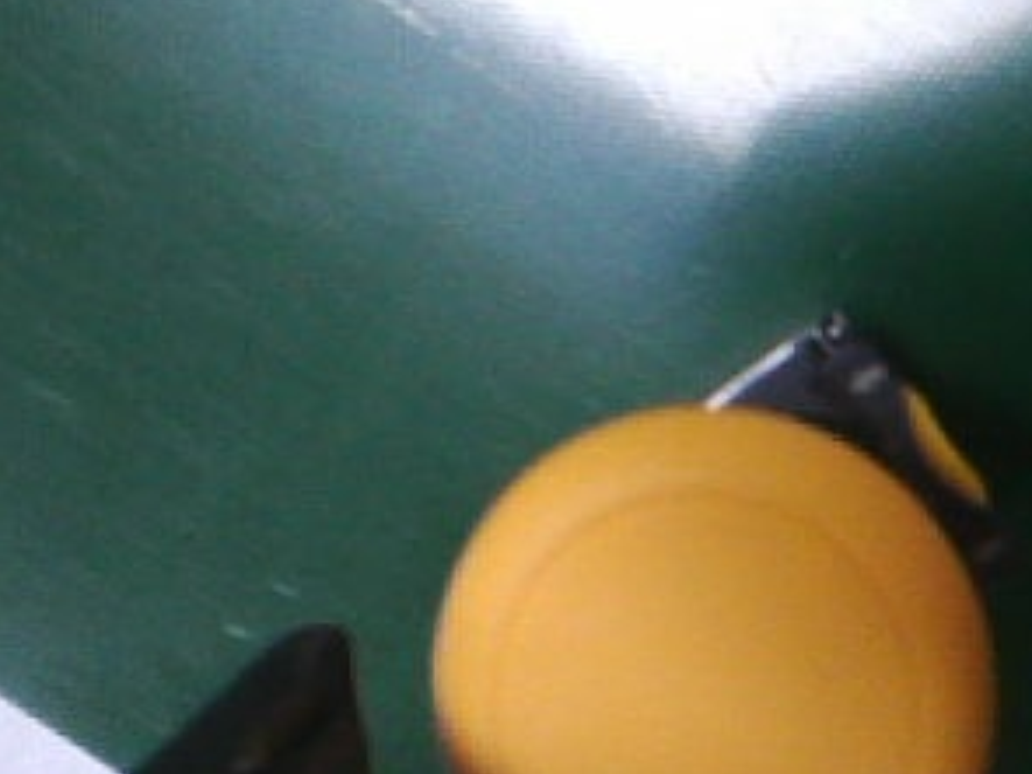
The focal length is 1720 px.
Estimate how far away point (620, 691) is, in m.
0.119
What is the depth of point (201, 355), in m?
0.196
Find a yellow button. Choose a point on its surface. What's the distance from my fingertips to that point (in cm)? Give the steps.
Where the fingertips would meet: pixel (809, 748), depth ≈ 11.7 cm
Yellow button: pixel (718, 663), depth ≈ 11.9 cm
Forward = object depth − fingertip depth = 11.9 − 11.7 = 0.2 cm
Right of the fingertips ≈ -0.6 cm
Down from the fingertips ≈ -0.5 cm
Straight-line distance = √(forward² + right² + down²) = √(0.2² + (-0.6)² + (-0.5)²) = 0.8 cm
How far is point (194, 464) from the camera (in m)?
0.196
